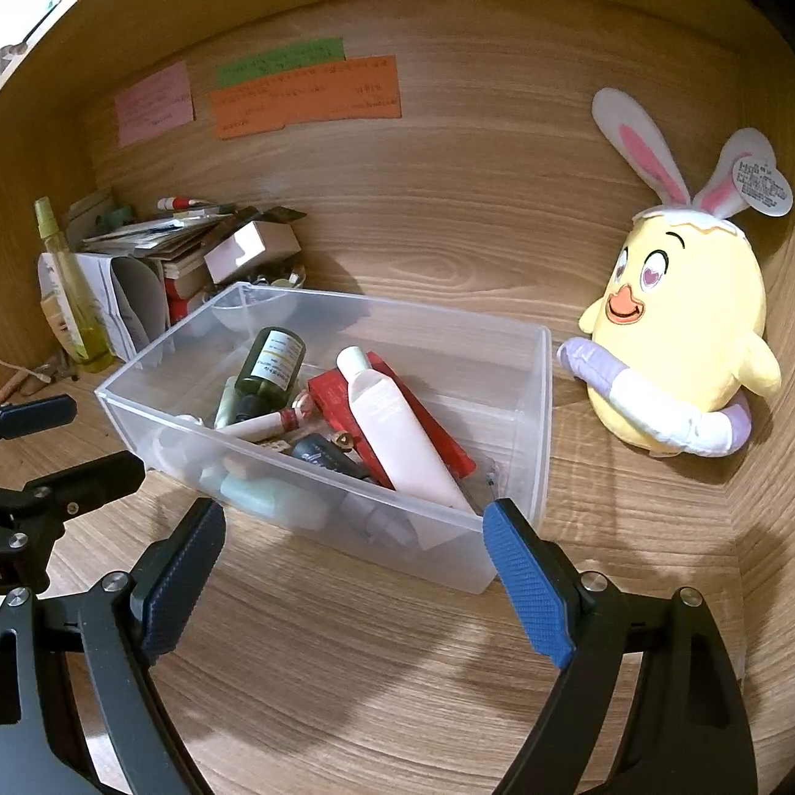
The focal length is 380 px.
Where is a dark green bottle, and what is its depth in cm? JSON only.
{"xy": [270, 361], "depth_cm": 26.1}
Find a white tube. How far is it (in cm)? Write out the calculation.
Pixel: (395, 422)
Edges: (374, 453), (421, 425)
Span in the image = √((421 − 374)² + (453 − 425)²) = 55 px
Actual span ≈ 3.1 cm
Distance = focal length × actual span / span in the image = 380 × 3.1 / 55 = 21.4 cm
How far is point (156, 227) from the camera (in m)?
0.30
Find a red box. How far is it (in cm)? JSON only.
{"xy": [334, 395], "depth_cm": 25.4}
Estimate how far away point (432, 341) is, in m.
0.27
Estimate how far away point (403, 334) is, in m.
0.27
